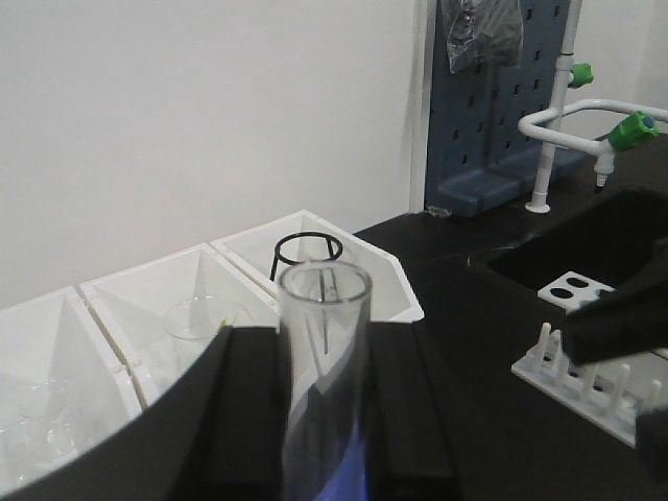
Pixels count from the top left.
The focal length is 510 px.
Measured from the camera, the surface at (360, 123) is 83 cm away.
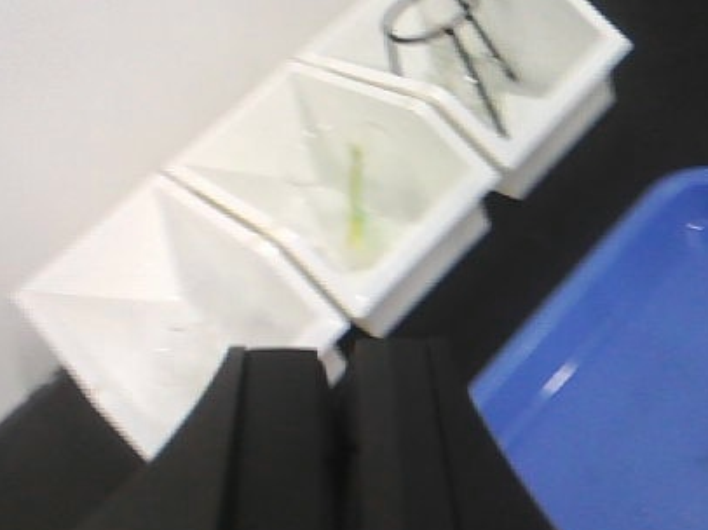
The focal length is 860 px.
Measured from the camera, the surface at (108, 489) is 67 cm away.
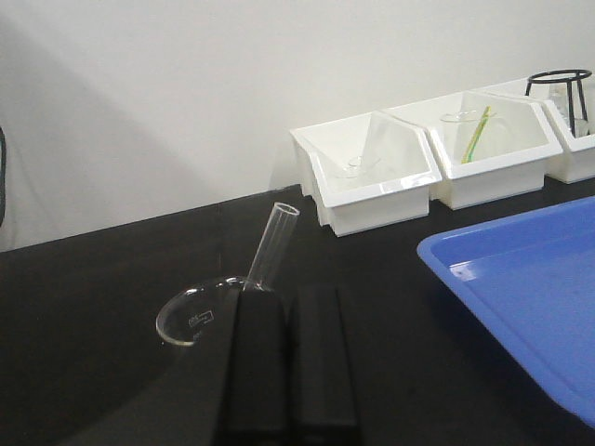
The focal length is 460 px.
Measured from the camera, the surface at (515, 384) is 33 cm away.
